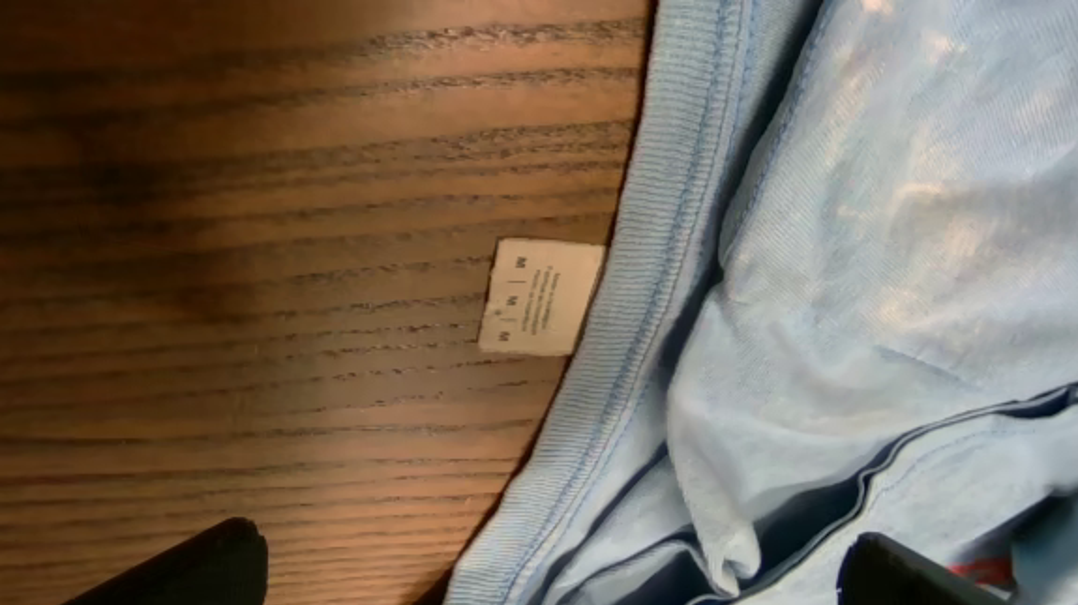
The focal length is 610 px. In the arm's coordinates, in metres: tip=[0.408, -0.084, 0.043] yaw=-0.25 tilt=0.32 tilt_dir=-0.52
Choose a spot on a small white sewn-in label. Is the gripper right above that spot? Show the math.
Small white sewn-in label: pixel (540, 296)
Going straight down, the gripper lands at: (483, 373)
Gap right in the image ≈ 0.014 m
Gap up in the image ≈ 0.018 m
Image right, in the arm's axes = (cos(yaw), sin(yaw)) = (cos(-0.25), sin(-0.25)) = (0.969, -0.247)
Image up, in the arm's axes = (-sin(yaw), cos(yaw)) = (0.247, 0.969)
Move = gap right * image right + gap up * image up = 0.014 * (0.969, -0.247) + 0.018 * (0.247, 0.969) = (0.018, 0.014) m
Target = tip + move = (0.408, -0.084) + (0.018, 0.014) = (0.426, -0.070) m
Length of the move = sqrt(0.018^2 + 0.014^2) = 0.023 m
Lined up (within 0.02 m)? 0.023 >= 0.02, so no
